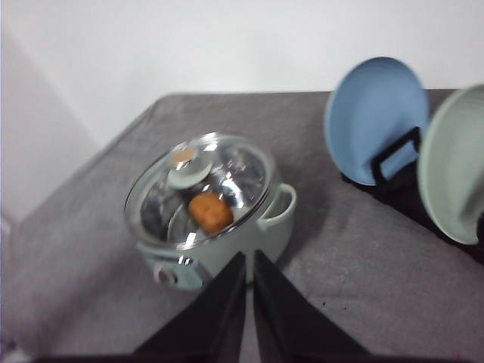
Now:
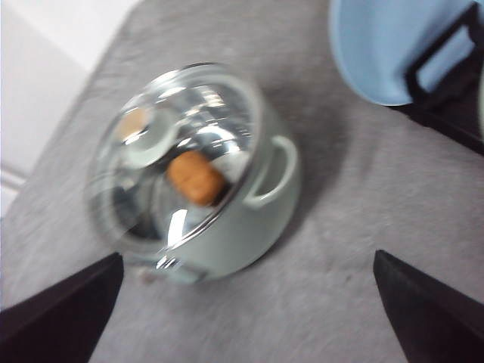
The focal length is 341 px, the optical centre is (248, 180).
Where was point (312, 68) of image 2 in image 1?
[304, 157]
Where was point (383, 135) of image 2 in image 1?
[355, 207]
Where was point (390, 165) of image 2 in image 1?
[359, 227]
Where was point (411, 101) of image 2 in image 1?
[375, 184]
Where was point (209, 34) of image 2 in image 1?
[224, 125]
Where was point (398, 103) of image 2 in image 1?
[366, 184]
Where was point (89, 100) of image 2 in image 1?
[108, 157]
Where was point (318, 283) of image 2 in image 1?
hidden
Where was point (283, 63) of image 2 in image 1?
[282, 151]
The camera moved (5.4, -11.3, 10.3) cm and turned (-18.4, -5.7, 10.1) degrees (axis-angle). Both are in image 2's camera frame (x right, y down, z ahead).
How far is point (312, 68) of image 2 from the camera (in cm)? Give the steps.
In image 1: (304, 157)
Lens distortion: small
Corrected for the turn = (304, 157) rotated by (18.4, 5.7, -10.1) degrees = (330, 25)
Disparity in y = 25 - 68 = -43 px
Pixels from centre = 25 - 180 = -155 px
Depth = (focal length * move down - pixels from centre * move ahead) / disparity = (341 * (-11.3) - (-155) * 10.3) / (-43) = (-3853.3 - (-1596.5)) / (-43) = -2256.8 / (-43) = 52.5 cm
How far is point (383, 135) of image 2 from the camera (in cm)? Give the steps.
In image 1: (355, 207)
Lens distortion: small
Corrected for the turn = (355, 207) rotated by (18.4, 5.7, -10.1) degrees = (392, 71)
Disparity in y = 71 - 135 = -64 px
Pixels from centre = 71 - 180 = -109 px
Depth = (focal length * move down - pixels from centre * move ahead) / disparity = (341 * (-11.3) - (-109) * 10.3) / (-64) = (-3853.3 - (-1122.7)) / (-64) = -2730.6 / (-64) = 42.7 cm
